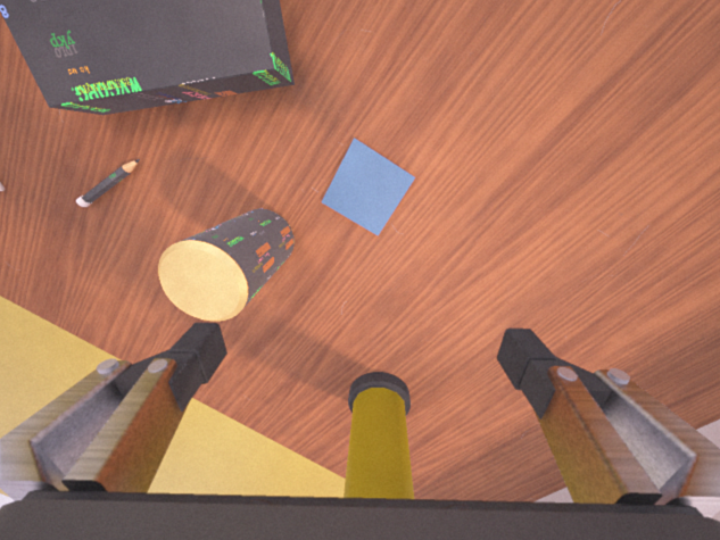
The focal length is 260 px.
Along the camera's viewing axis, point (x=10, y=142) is 27cm out.
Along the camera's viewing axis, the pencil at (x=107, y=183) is 27cm out.
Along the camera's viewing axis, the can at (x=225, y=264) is 18cm out.
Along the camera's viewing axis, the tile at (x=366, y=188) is 26cm out.
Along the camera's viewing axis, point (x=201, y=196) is 28cm out.
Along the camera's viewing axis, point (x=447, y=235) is 28cm out.
